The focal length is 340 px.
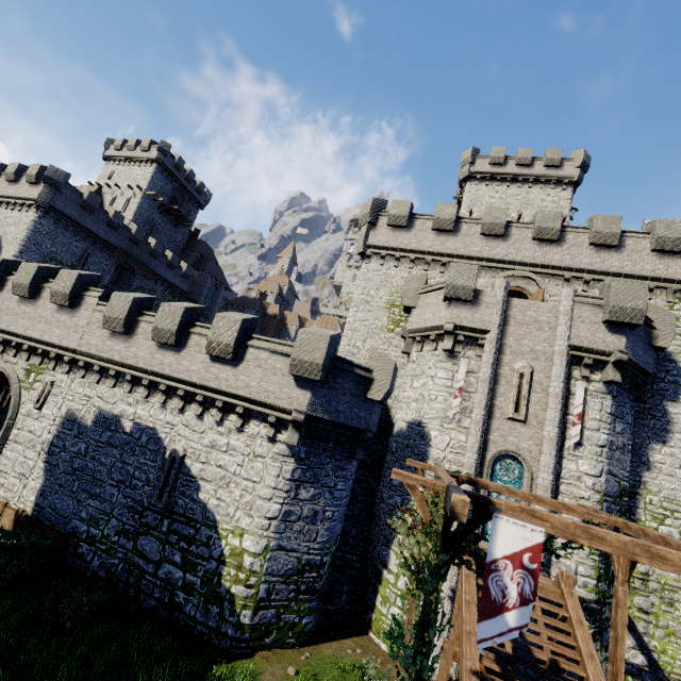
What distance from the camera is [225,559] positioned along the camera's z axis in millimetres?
12695

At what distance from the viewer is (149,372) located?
15.3 meters

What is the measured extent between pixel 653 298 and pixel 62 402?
31167 millimetres

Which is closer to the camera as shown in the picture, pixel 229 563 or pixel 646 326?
pixel 229 563

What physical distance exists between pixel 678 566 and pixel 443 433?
10.4 meters

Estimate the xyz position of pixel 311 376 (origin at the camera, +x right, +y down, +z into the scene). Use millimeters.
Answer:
(-1119, 1363, 13016)

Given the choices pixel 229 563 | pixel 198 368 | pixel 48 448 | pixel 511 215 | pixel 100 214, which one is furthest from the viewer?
pixel 100 214

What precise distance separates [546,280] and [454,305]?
744 centimetres

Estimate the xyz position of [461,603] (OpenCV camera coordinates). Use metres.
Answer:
(3.62, 7.89, 10.20)

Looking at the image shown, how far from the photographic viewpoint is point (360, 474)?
1797 centimetres

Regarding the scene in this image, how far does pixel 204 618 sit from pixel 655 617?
18.5 metres

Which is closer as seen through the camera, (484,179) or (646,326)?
(646,326)

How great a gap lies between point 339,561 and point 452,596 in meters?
5.08

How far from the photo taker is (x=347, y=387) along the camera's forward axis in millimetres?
14211

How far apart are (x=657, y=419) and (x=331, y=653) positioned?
18518 mm

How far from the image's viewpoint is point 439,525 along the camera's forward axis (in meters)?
6.42

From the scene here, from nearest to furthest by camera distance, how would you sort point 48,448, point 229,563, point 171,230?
point 229,563
point 48,448
point 171,230

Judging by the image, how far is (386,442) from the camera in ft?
64.4

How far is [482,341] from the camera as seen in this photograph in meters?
16.4

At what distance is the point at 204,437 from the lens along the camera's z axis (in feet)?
46.9

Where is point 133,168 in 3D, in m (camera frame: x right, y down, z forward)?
(-29.50, -24.49, 48.53)

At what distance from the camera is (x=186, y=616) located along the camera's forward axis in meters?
12.4

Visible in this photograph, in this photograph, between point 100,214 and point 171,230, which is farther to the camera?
point 171,230
